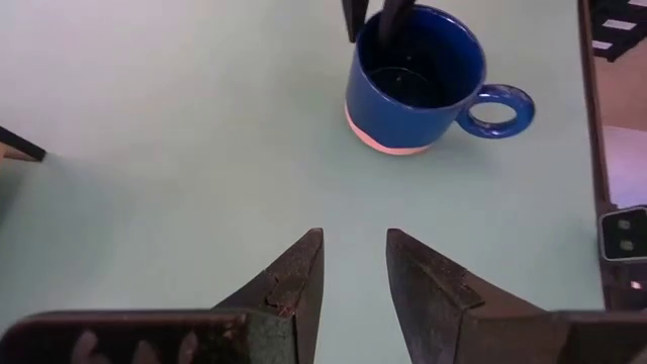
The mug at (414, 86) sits 0.253 m from the gripper's fingertips.
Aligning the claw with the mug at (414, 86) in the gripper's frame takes 0.076 m to the right and 0.037 m up.
